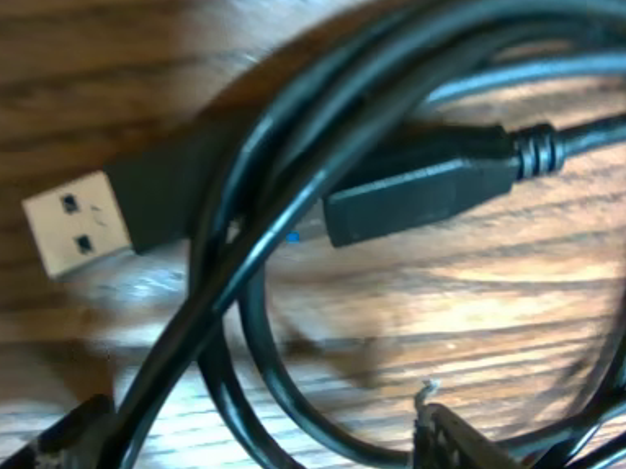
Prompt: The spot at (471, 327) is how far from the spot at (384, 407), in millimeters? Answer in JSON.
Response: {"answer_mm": 25}

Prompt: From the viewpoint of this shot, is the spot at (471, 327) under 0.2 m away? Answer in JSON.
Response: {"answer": true}

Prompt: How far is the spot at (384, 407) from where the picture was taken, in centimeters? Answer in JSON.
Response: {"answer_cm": 11.7}

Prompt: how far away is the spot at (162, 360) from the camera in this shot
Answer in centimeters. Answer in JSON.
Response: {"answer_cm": 7.8}

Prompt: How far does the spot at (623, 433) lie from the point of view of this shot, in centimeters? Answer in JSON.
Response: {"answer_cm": 14.0}

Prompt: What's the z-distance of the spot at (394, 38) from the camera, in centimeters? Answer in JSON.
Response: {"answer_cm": 7.4}

